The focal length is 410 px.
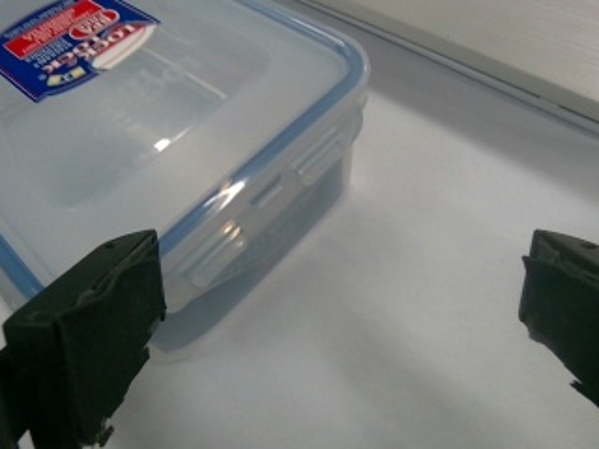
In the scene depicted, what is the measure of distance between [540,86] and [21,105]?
0.221 m

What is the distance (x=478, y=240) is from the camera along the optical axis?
6.63 inches

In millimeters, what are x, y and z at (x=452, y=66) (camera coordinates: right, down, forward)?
(83, -86, 220)

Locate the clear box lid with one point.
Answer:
(160, 143)

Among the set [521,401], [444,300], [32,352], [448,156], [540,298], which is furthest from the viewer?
[448,156]

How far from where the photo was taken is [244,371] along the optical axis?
15.0 centimetres

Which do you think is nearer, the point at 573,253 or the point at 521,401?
the point at 573,253

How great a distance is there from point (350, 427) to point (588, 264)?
0.095m

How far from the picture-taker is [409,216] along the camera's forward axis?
0.582 ft

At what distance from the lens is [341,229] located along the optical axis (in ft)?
0.582

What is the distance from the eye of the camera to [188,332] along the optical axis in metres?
0.160

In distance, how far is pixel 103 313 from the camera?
0.225ft

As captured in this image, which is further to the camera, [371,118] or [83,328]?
[371,118]

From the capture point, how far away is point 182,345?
0.516 ft

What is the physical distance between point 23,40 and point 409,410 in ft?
0.637

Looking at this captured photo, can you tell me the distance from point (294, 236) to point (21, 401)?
0.124m

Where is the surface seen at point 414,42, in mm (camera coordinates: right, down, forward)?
(65, -103, 226)

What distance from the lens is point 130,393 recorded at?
0.492ft
